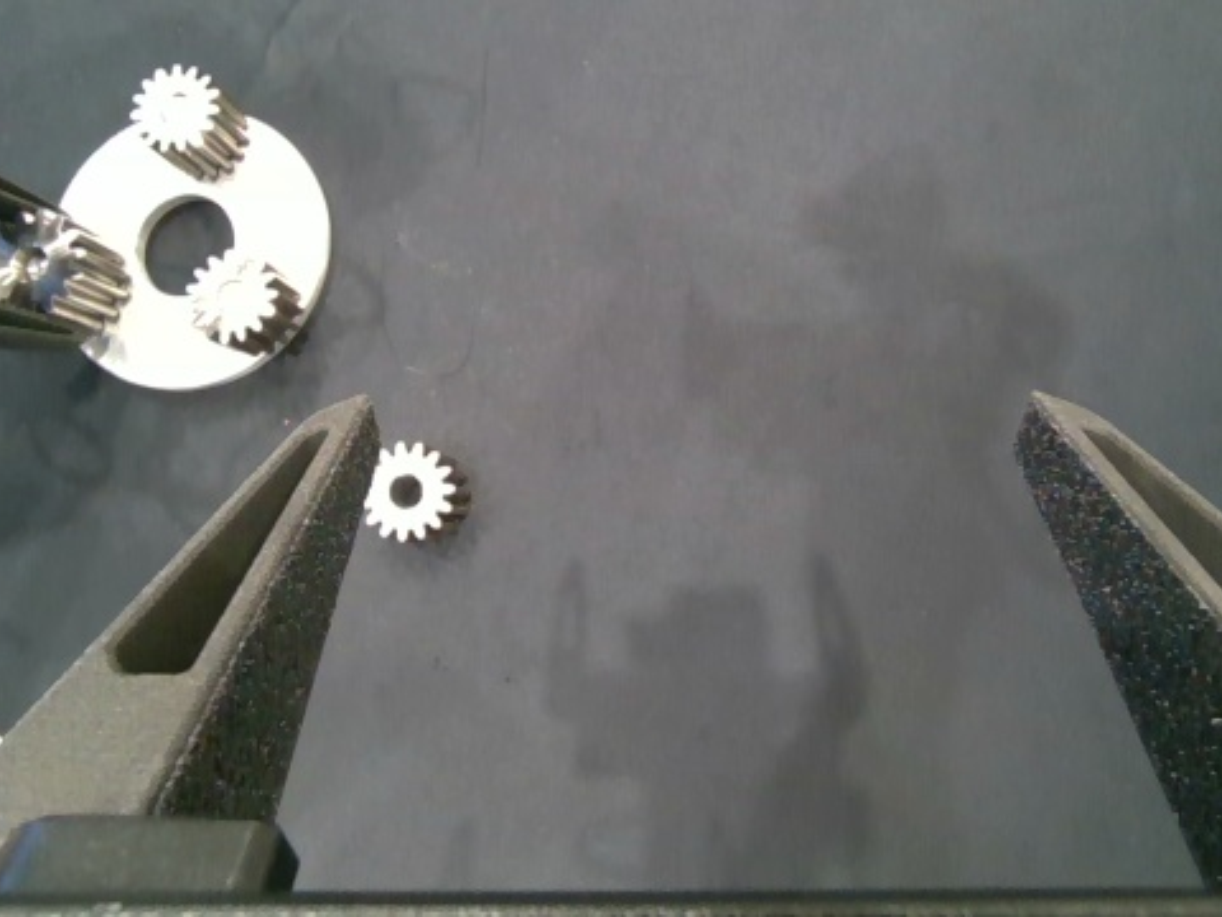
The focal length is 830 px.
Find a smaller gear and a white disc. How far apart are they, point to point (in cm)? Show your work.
Smaller gear: at (416, 500), depth ≈ 35.6 cm
White disc: at (156, 352), depth ≈ 38.6 cm
Gap across the image ≈ 14.7 cm
Depth gap = 38.6 − 35.6 = 3.0 cm
Distance = √(gap across the image² + depth gap²) = √(14.7² + 3.0²) = 15.0 cm
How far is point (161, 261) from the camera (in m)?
0.400
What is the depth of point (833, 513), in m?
0.353
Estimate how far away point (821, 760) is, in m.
0.341
